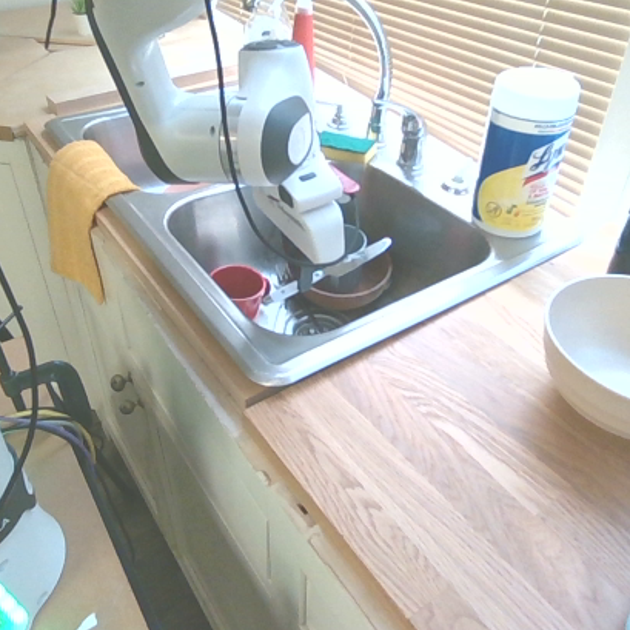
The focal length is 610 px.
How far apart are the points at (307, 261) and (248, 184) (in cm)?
21.5
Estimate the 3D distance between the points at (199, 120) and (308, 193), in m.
0.153
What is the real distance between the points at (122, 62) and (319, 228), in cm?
28.3
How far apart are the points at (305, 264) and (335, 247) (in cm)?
10.8
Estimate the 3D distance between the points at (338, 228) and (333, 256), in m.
0.036
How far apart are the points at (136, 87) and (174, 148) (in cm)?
7.6
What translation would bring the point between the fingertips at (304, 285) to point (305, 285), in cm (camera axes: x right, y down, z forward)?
0.2, 0.0, -1.5
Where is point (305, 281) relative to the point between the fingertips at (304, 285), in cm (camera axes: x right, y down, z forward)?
0.2, -0.7, -2.2
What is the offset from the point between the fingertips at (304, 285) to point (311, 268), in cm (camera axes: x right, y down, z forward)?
1.0, -2.4, -3.3
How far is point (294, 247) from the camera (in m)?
0.825
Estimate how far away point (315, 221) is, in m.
0.715
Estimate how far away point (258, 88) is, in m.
0.631
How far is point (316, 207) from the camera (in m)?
0.708
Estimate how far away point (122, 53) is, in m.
0.552
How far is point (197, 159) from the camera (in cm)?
64.0
